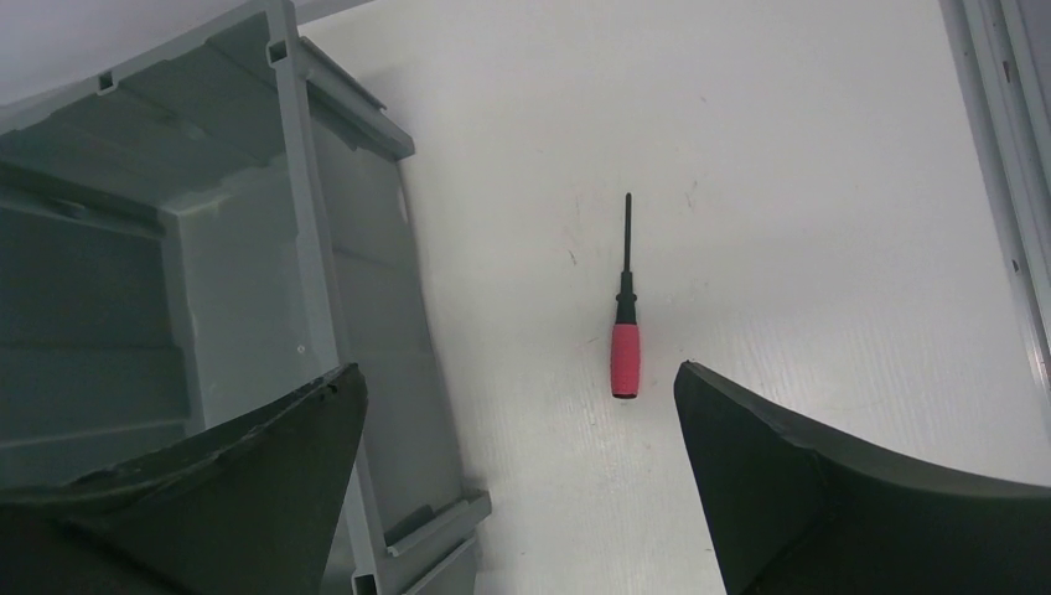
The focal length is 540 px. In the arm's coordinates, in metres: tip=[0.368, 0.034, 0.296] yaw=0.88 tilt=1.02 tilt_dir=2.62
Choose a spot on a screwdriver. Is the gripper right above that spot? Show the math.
Screwdriver: at (625, 356)
Spot straight below the gripper: (617, 365)
Gap right in the image ≈ 0.006 m
Gap up in the image ≈ 0.007 m
Image right, in the arm's axes = (cos(yaw), sin(yaw)) = (cos(0.88), sin(0.88)) = (0.637, 0.771)
Image up, in the arm's axes = (-sin(yaw), cos(yaw)) = (-0.771, 0.637)
Move = gap right * image right + gap up * image up = 0.006 * (0.637, 0.771) + 0.007 * (-0.771, 0.637) = (-0.002, 0.009) m
Target = tip + move = (0.368, 0.034) + (-0.002, 0.009) = (0.366, 0.043) m
Length of the move = sqrt((-0.002)^2 + 0.009^2) = 0.009 m
Lined up (within 0.02 m)? 0.009 < 0.02, so yes
